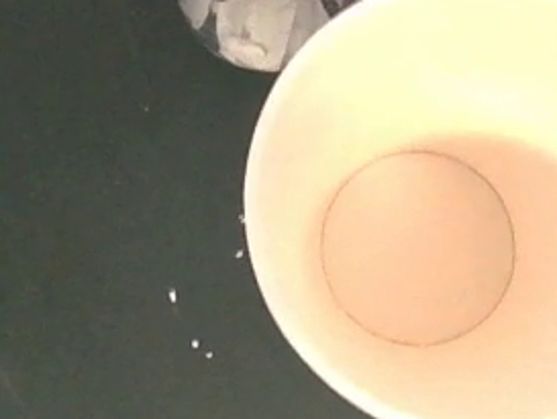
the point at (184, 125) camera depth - 331 mm
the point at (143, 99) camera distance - 333 mm
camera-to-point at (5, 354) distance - 323 mm
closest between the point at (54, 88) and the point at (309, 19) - the point at (309, 19)
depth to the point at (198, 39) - 327 mm
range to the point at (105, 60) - 335 mm
